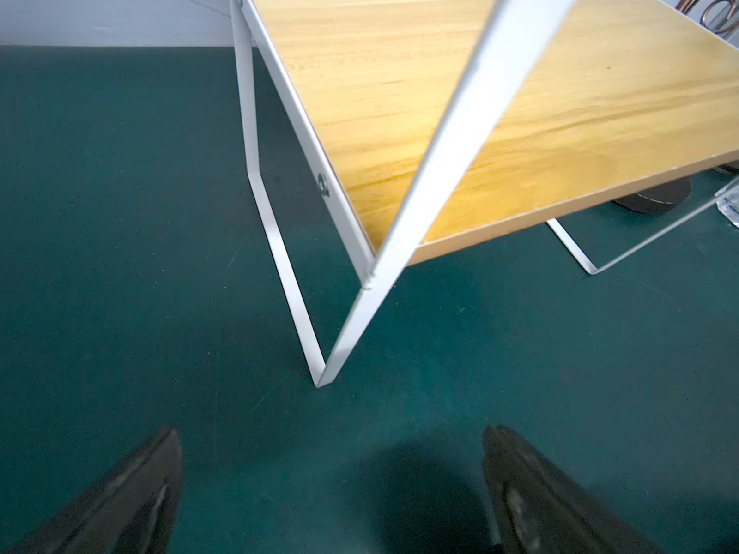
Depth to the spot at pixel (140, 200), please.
0.258 m

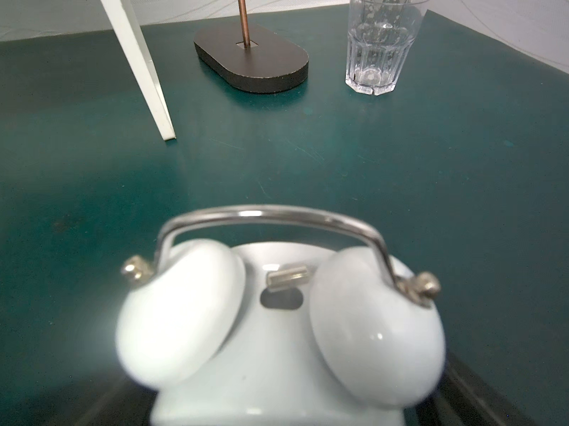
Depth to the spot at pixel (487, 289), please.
0.166 m

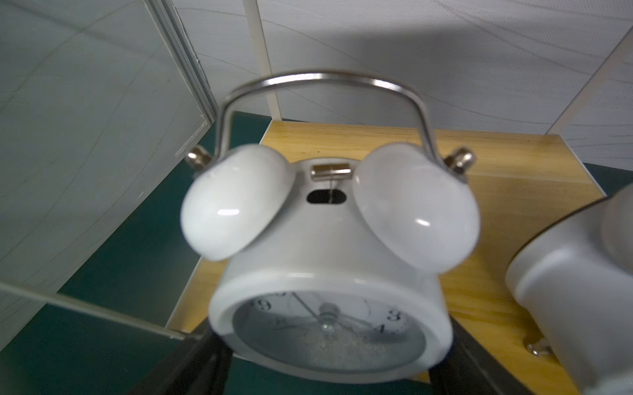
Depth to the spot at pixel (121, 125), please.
0.395 m

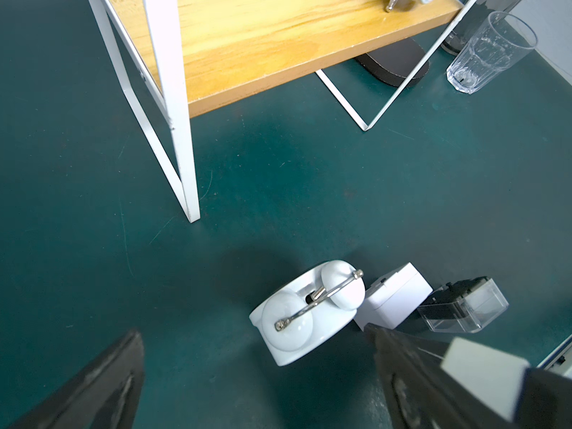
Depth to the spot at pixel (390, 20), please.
0.198 m

